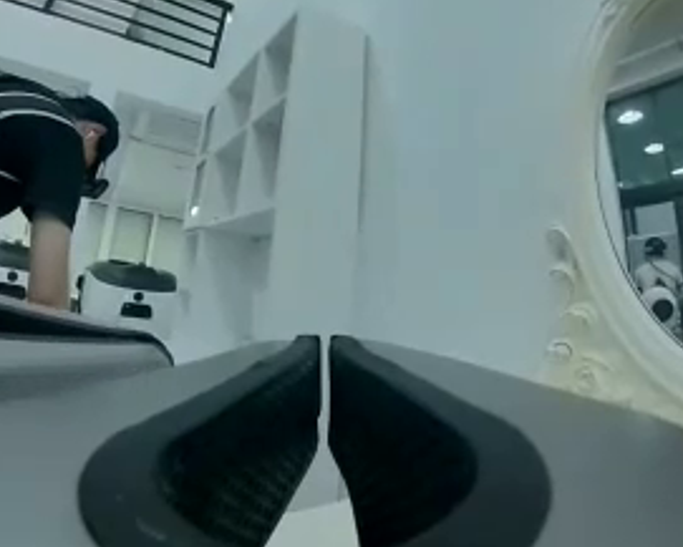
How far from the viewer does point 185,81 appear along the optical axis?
2.685 metres

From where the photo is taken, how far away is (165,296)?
194.3cm

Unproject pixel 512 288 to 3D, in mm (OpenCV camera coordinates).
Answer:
(292, 36, 646)

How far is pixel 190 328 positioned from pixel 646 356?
54.15 inches

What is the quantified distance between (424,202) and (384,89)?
0.380 meters

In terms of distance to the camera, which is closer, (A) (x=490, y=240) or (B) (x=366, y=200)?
(A) (x=490, y=240)

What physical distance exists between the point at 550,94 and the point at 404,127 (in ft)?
1.269

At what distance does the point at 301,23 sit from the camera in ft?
2.970

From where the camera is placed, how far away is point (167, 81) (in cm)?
260.9

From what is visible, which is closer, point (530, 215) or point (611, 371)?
point (611, 371)

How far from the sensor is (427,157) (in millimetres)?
823

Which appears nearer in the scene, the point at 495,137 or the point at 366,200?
the point at 495,137

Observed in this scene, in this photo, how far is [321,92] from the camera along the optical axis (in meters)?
0.941

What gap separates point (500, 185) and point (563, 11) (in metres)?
0.354

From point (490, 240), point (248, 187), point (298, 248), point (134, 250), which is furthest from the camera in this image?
point (134, 250)

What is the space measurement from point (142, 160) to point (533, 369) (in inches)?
163.57

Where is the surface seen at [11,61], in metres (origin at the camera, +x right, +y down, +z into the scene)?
(-2.476, -1.368, 1.945)

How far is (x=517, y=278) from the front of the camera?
0.640m

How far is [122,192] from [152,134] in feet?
2.502

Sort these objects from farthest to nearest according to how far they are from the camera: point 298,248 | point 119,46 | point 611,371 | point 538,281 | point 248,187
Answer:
point 119,46 > point 248,187 > point 298,248 > point 538,281 > point 611,371

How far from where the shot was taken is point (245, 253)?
5.031 feet

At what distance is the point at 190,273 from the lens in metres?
1.495

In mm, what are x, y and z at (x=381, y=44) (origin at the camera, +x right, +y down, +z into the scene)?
(128, -667, 981)
